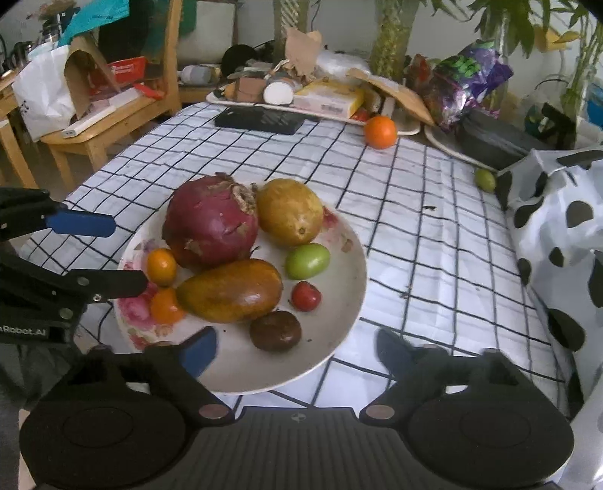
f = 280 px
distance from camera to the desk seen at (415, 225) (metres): 0.290
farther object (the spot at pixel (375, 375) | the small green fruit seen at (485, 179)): small green fruit seen at (485, 179)
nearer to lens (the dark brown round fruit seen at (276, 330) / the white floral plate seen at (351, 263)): dark brown round fruit
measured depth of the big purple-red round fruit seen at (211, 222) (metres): 0.188
